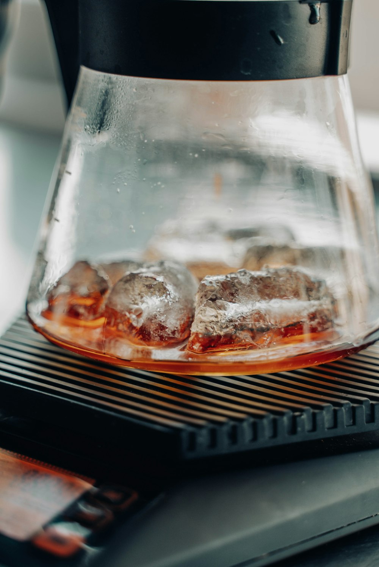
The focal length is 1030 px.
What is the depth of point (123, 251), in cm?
37.7
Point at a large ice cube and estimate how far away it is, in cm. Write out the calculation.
Location: (259, 310)
Edge pixels: (194, 320), (332, 297)
Apparent span = √((332 - 194)² + (320 - 297)²) = 140 px
Physical span ≈ 4.4 cm
Depth = focal length × physical span / apparent span = 1030 × 4.4 / 140 = 32.4 cm
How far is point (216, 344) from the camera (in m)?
0.319
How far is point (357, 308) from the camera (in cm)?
34.3
